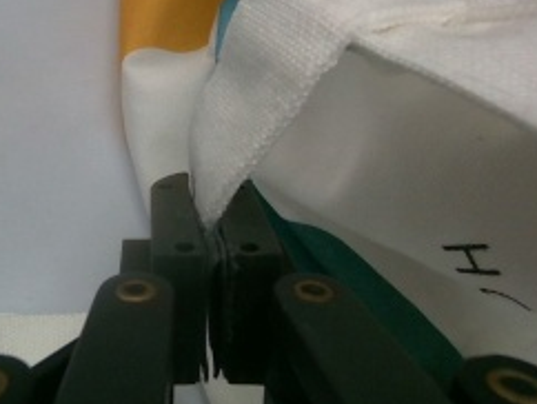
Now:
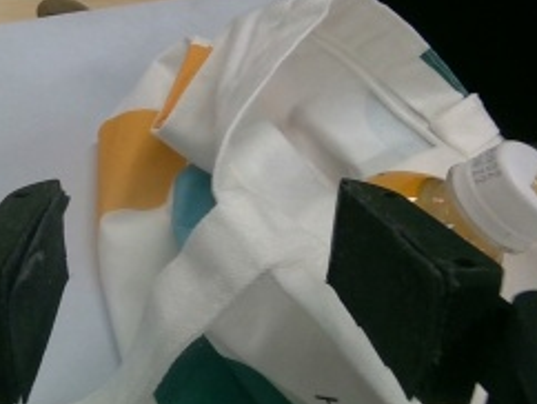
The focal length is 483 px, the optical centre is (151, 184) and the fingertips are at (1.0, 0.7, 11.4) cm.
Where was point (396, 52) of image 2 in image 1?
out of view
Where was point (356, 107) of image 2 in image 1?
out of view
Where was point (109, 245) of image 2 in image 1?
[135, 90]
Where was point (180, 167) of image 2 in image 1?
out of view
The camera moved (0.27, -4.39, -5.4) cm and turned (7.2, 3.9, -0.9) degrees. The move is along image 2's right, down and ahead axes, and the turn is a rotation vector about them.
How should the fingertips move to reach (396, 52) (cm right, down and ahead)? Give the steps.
In image 1: out of view, so can't triangulate
Depth by eye ≈ 23.3 cm
Right of the camera = (x − centre x) × depth ÷ focal length = (396 − 151) × 23.3 ÷ 483 = 11.8 cm
Down from the camera = (y − centre y) × depth ÷ focal length = (52 − 184) × 23.3 ÷ 483 = -6.4 cm
From the fingertips = (right, down, depth) − fingertips = (11.8, -6.4, 23.3) − (1.0, 0.7, 11.4) = (10.8, -7.1, 11.9) cm
Between the fingers? no
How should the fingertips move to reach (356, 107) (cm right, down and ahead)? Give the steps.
In image 1: out of view, so can't triangulate
Depth by eye ≈ 24.1 cm
Right of the camera = (x − centre x) × depth ÷ focal length = (356 − 151) × 24.1 ÷ 483 = 10.2 cm
Down from the camera = (y − centre y) × depth ÷ focal length = (107 − 184) × 24.1 ÷ 483 = -3.8 cm
From the fingertips = (right, down, depth) − fingertips = (10.2, -3.8, 24.1) − (1.0, 0.7, 11.4) = (9.2, -4.5, 12.7) cm
Between the fingers? no
